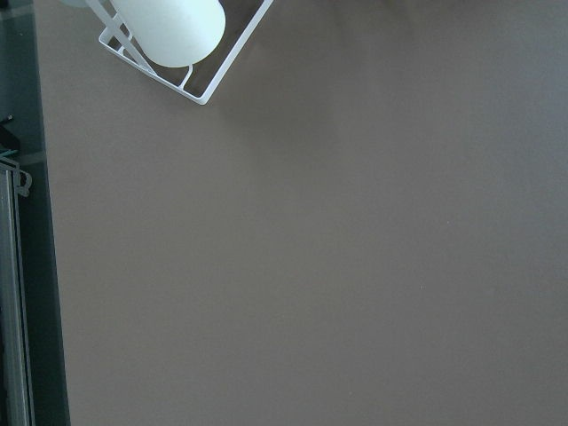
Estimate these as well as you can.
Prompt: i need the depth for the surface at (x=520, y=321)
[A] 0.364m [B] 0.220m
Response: A

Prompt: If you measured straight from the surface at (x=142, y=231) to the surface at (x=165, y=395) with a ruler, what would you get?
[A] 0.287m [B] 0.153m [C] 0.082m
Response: B

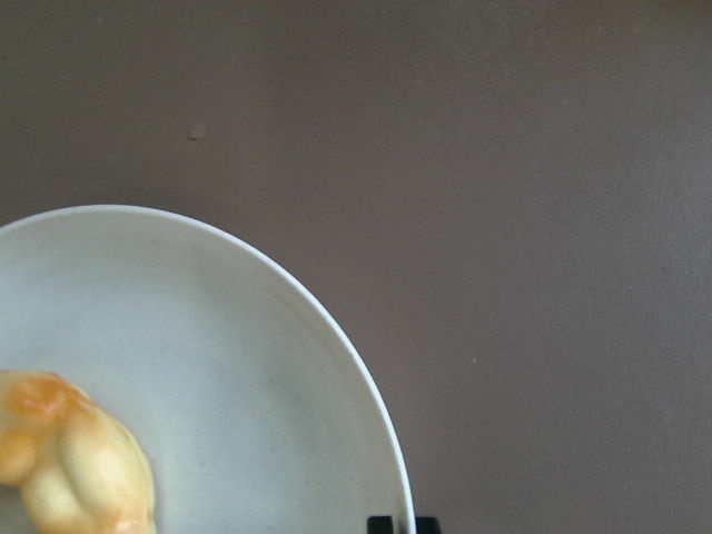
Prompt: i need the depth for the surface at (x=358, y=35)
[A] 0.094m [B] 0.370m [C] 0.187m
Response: C

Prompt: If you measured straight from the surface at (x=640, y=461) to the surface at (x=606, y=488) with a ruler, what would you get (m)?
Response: 0.014m

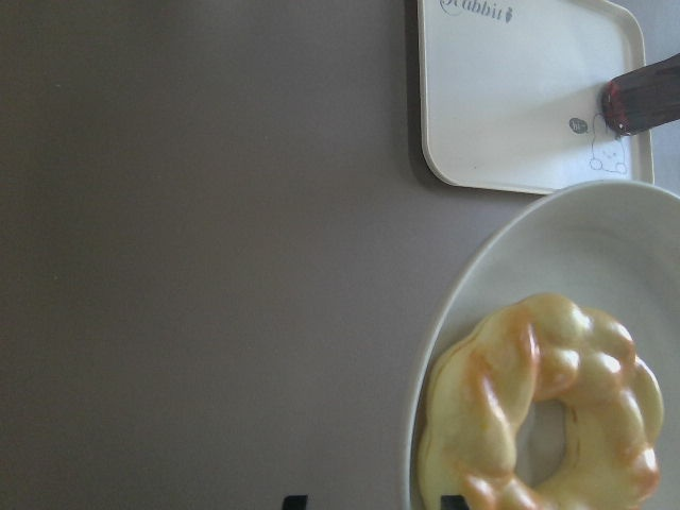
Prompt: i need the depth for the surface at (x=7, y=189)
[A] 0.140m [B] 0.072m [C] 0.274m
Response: C

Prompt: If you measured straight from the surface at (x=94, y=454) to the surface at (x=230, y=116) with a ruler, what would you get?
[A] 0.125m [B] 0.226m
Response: B

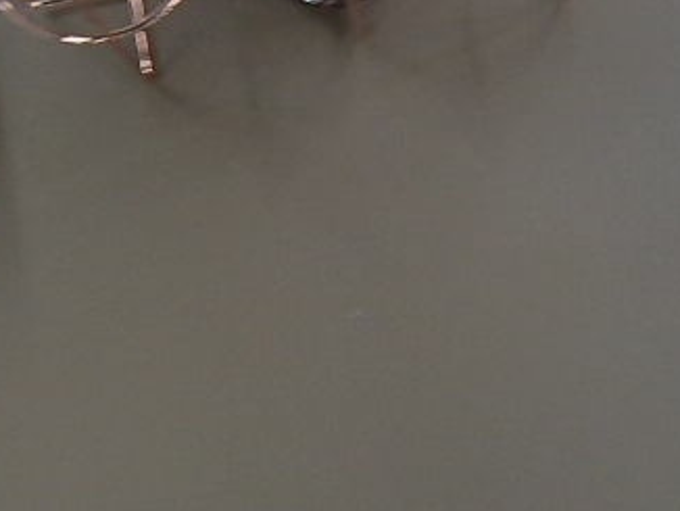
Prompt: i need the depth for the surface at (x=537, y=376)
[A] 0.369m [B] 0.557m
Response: A

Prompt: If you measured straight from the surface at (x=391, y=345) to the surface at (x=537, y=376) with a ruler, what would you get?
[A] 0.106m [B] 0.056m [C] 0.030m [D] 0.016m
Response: B

